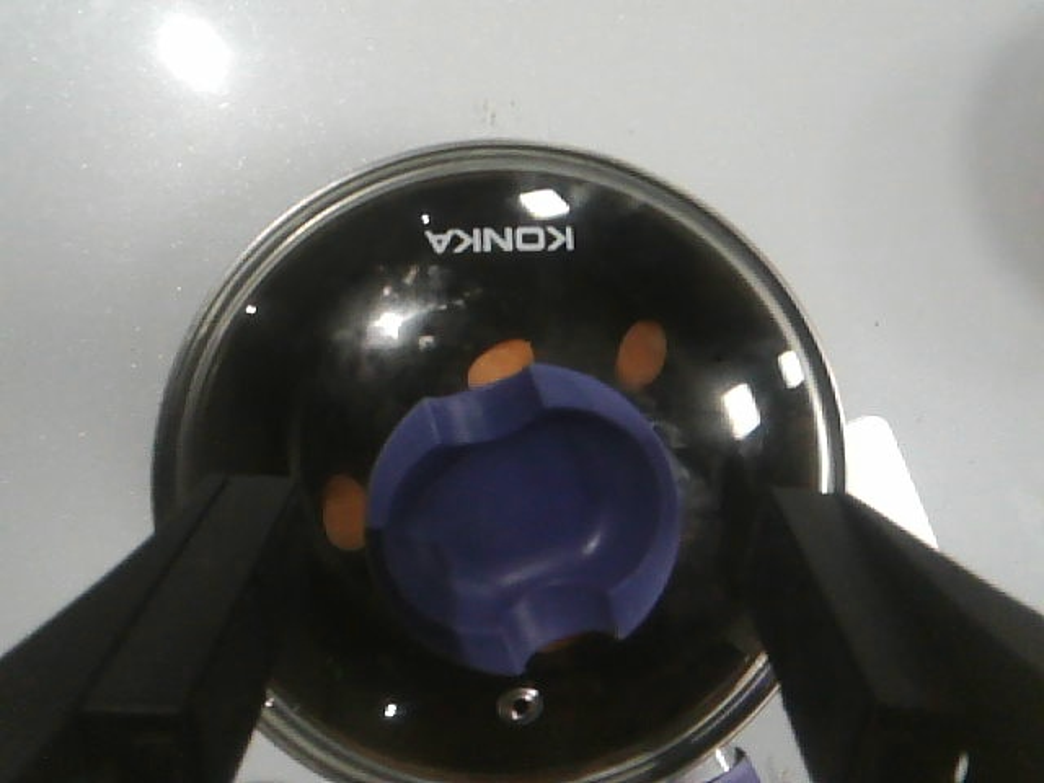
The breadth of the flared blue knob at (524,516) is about 61 mm.
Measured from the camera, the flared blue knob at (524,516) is 155 mm away.
